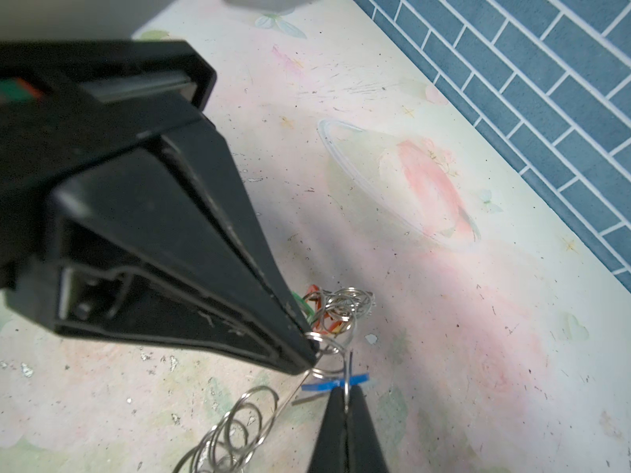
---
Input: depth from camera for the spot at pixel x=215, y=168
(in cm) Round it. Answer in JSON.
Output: {"estimate_cm": 7}
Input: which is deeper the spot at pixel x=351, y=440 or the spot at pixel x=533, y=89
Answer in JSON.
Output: {"estimate": "spot at pixel x=533, y=89"}
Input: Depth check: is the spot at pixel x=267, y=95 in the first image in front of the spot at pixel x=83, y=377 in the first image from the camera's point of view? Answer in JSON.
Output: {"estimate": false}
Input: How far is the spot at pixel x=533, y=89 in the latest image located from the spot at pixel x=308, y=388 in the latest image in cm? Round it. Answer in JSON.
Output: {"estimate_cm": 53}
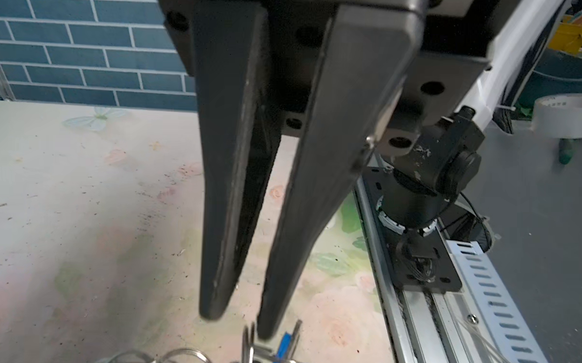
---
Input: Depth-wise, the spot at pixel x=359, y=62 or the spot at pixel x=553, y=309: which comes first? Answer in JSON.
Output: {"estimate": "spot at pixel x=359, y=62"}
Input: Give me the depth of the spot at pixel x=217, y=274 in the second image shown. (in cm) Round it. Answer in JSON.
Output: {"estimate_cm": 9}
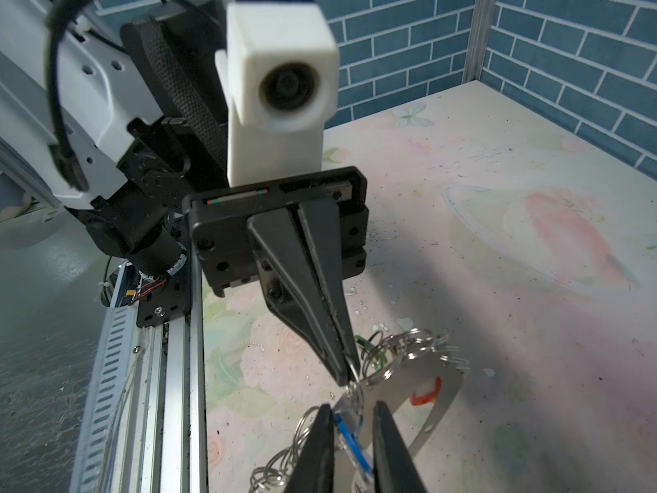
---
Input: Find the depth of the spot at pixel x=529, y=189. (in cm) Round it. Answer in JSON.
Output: {"estimate_cm": 43}
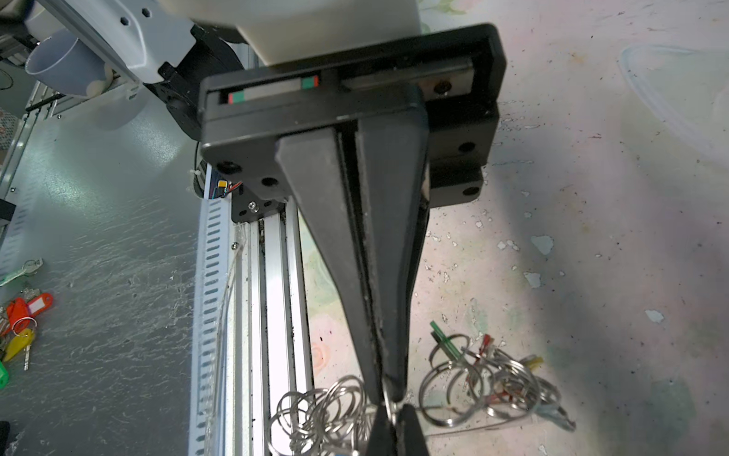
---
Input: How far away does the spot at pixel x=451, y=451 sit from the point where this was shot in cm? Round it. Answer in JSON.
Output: {"estimate_cm": 24}
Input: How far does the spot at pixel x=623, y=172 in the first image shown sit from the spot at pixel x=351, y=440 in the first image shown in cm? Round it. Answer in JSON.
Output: {"estimate_cm": 54}
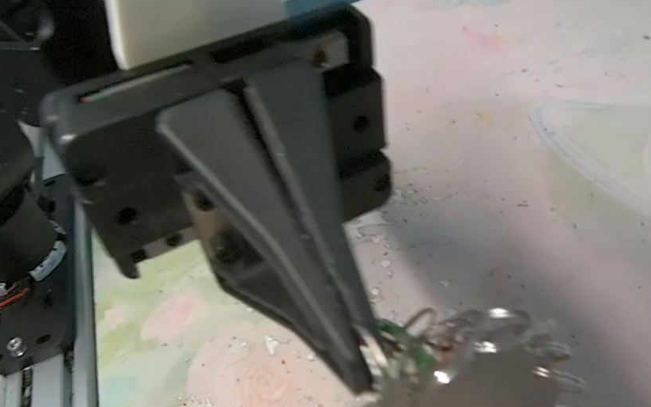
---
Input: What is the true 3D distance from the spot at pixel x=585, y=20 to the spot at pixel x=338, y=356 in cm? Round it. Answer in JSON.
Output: {"estimate_cm": 59}
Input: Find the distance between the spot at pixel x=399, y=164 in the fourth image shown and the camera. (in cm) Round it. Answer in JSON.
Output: {"estimate_cm": 8}
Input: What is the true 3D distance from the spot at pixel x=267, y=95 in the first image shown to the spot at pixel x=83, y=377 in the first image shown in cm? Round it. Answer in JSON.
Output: {"estimate_cm": 35}
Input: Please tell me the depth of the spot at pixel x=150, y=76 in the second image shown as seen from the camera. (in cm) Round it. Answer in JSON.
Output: {"estimate_cm": 63}
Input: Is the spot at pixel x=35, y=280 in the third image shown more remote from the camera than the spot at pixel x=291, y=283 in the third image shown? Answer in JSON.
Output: {"estimate": true}
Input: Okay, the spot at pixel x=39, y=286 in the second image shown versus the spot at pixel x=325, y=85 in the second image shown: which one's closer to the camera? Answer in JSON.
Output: {"estimate": "spot at pixel x=325, y=85 in the second image shown"}
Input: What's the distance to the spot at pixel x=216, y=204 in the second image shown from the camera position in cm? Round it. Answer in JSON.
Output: {"estimate_cm": 9}
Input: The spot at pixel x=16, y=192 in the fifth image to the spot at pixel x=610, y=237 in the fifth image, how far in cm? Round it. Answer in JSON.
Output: {"estimate_cm": 45}
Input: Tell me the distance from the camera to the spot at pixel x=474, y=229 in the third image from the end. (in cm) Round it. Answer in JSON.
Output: {"estimate_cm": 40}
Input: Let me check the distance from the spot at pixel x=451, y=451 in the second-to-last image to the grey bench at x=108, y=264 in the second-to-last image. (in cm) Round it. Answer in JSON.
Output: {"estimate_cm": 49}
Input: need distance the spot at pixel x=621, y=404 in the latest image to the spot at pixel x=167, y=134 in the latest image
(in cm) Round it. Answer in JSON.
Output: {"estimate_cm": 31}
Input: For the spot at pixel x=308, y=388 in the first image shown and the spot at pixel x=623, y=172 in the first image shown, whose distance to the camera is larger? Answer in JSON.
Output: {"estimate": "spot at pixel x=623, y=172 in the first image shown"}
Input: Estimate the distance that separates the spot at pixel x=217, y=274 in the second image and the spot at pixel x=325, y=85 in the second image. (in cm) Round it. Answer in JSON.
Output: {"estimate_cm": 6}
